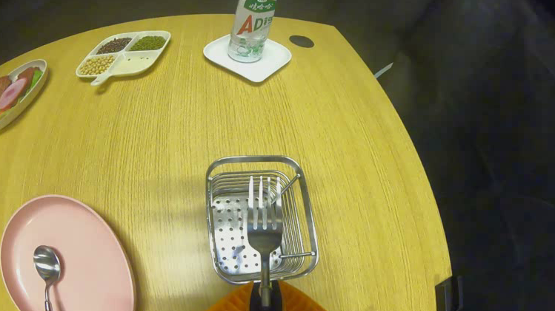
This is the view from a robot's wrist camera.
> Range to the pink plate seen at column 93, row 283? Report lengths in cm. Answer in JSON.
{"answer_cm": 16.3}
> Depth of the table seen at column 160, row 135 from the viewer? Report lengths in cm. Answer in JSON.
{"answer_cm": 28.7}
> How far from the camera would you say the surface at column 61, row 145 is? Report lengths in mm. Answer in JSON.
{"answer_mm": 241}
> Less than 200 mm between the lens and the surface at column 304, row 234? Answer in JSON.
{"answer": false}
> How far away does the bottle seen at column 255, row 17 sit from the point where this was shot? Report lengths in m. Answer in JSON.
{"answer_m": 0.315}
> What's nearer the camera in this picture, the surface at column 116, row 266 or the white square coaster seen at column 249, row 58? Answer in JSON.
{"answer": "surface at column 116, row 266"}
